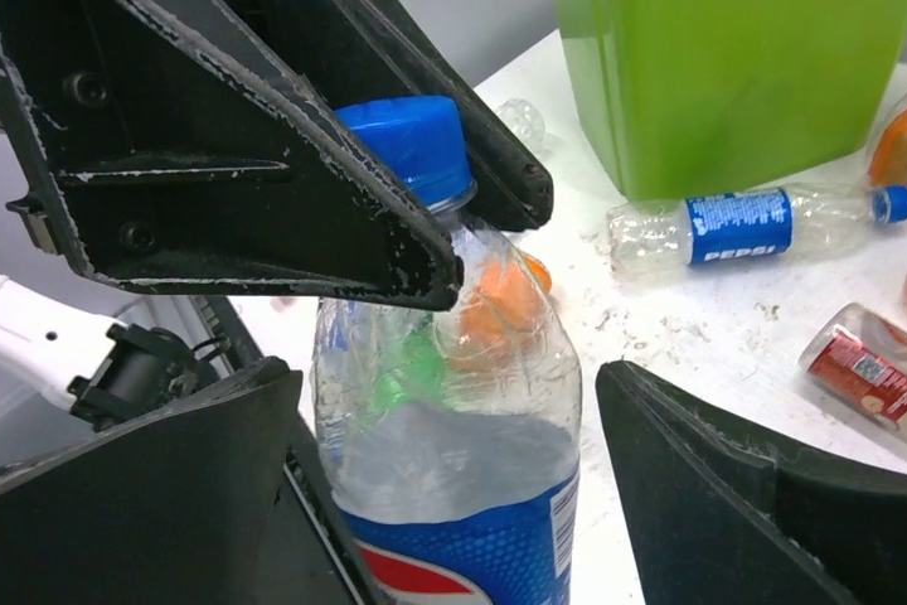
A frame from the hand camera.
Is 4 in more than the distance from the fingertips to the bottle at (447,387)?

yes

